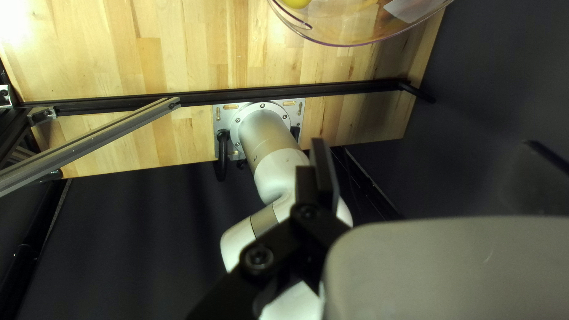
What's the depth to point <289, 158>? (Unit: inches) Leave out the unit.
18
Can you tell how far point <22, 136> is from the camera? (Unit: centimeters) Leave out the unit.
44
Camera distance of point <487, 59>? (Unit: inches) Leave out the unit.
23
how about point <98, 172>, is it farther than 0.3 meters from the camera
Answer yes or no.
Yes.
